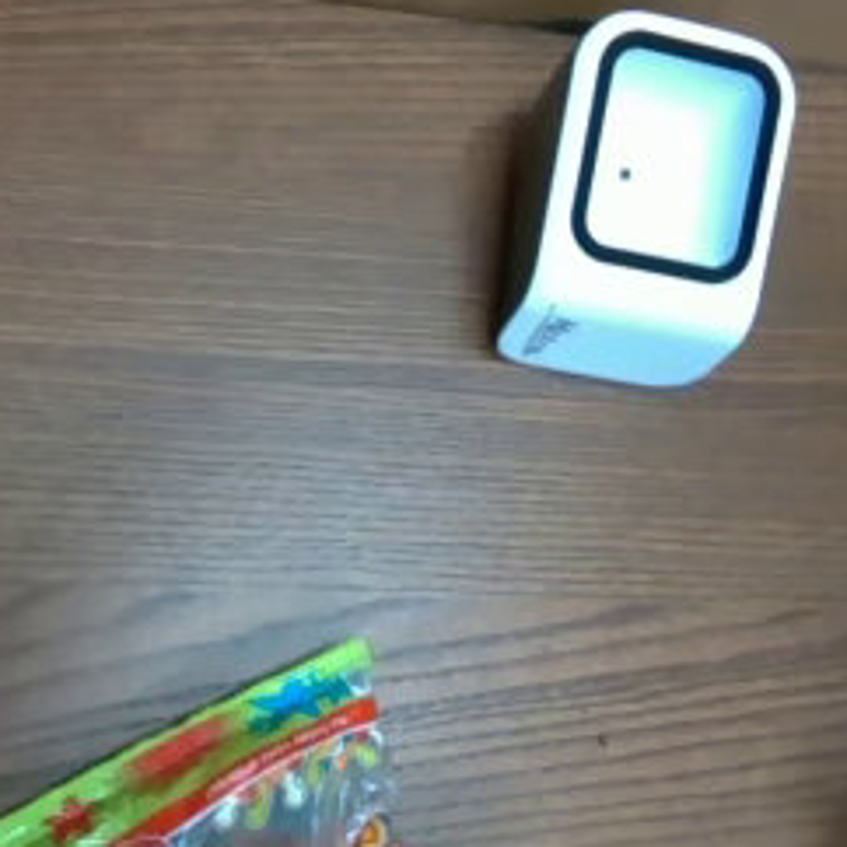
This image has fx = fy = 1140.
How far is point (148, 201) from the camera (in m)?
0.452
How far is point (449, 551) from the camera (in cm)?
44.2
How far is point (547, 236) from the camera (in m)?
0.413
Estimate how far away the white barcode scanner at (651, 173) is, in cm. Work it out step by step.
Physical span: about 13.8 cm
Edge pixels: (613, 381), (680, 23)
Span in the image = sqrt((680 - 613)^2 + (381 - 23)^2) = 364 px
Distance from the camera = focal length * physical span / span in the image = 1140 * 13.8 / 364 = 43.2 cm
